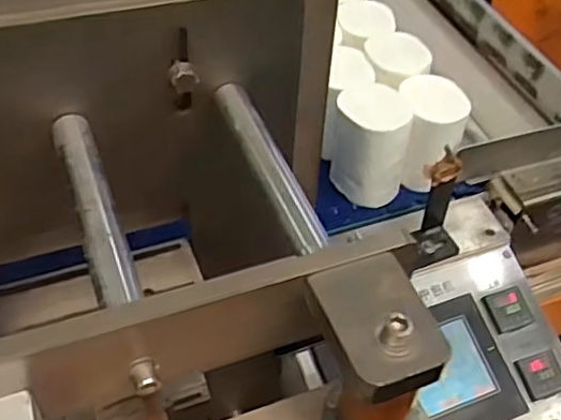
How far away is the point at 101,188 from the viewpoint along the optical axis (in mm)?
433

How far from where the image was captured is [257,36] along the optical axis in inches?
19.41

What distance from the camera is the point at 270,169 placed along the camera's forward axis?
17.61 inches

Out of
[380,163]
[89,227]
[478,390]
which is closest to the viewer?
[89,227]

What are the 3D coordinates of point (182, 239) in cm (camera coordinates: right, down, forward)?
(-8.6, 2.6, 61.1)

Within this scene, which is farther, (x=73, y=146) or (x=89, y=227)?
(x=73, y=146)

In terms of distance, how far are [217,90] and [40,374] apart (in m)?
0.239

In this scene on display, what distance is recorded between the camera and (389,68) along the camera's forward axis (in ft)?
2.915

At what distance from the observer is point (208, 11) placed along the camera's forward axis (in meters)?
0.470

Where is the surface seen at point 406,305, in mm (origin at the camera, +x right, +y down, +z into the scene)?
(62, 48, 337)

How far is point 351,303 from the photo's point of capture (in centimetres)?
34.1

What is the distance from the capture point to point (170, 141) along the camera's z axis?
0.515 m

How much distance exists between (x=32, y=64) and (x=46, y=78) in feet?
0.042

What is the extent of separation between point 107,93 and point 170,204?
0.125 metres

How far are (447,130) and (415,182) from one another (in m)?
0.095

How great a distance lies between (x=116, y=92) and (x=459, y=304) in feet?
1.593

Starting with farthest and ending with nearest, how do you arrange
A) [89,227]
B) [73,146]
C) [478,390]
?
[478,390] > [73,146] > [89,227]

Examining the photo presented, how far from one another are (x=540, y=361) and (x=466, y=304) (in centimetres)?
10.3

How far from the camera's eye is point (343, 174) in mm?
867

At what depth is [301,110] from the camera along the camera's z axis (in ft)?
1.826

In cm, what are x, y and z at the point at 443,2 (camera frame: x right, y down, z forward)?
(28.2, -35.9, 118.1)

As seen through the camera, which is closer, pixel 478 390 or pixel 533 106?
pixel 478 390

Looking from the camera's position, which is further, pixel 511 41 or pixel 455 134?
pixel 511 41
